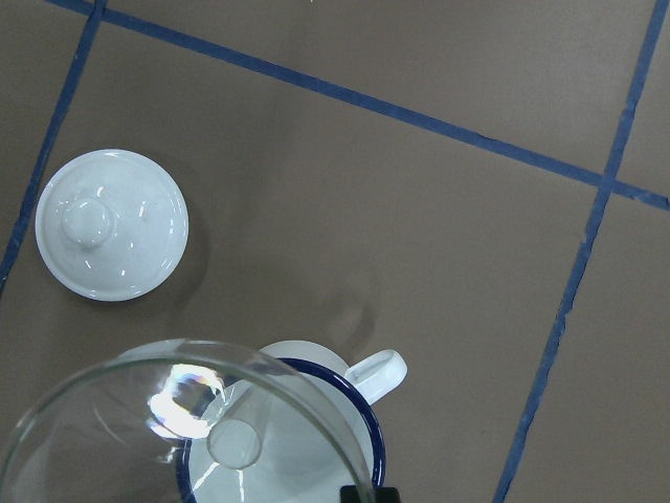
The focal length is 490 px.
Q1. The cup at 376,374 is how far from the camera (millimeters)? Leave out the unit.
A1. 288

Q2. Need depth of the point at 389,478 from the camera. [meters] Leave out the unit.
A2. 0.356

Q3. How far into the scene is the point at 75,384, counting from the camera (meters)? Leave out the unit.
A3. 0.201

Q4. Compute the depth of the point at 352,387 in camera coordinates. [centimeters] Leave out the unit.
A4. 26.2

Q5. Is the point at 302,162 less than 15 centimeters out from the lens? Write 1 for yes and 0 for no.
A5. 0

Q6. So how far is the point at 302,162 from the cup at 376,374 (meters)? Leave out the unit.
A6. 0.163

